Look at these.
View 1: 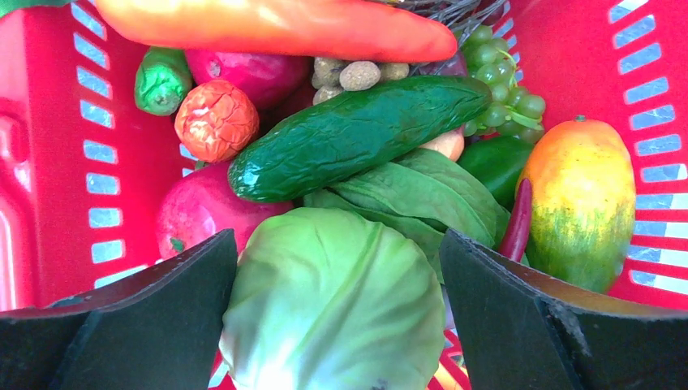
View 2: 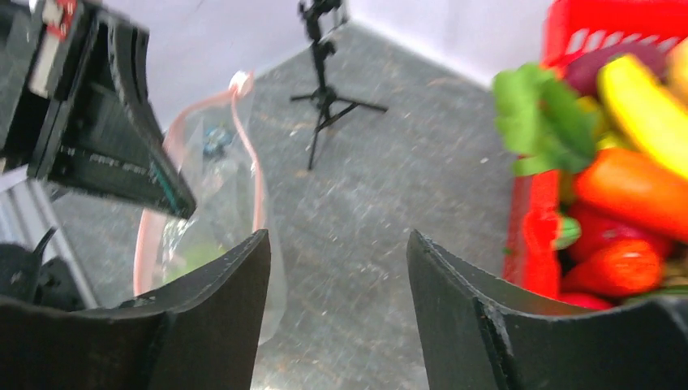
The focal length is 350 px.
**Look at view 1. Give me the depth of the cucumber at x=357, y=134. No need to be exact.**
0.18 m

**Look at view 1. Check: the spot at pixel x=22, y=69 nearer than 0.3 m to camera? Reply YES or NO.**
YES

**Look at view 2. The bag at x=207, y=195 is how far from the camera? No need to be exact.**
0.26 m

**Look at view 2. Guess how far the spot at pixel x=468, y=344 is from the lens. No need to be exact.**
0.08 m

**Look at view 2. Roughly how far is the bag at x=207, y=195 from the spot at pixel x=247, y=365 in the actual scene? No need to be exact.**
0.17 m

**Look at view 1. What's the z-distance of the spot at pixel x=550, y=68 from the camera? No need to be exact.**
0.25 m

